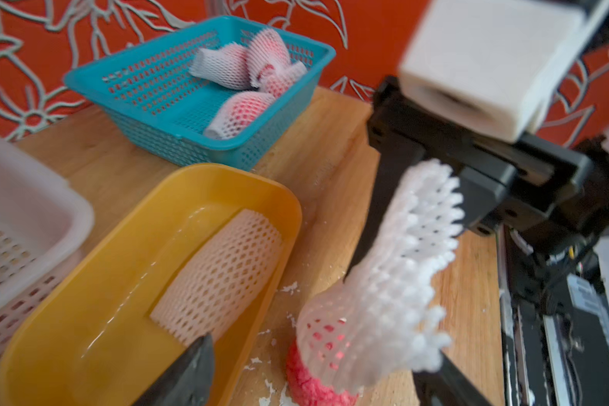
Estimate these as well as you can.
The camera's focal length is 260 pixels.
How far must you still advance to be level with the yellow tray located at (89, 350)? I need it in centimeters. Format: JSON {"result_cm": 8.2}
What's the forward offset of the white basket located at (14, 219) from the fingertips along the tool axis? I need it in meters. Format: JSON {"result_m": 0.186}
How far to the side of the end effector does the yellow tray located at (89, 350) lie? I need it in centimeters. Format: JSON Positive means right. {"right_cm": -19.3}
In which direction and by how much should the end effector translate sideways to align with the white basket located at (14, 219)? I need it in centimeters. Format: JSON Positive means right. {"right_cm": -33.1}
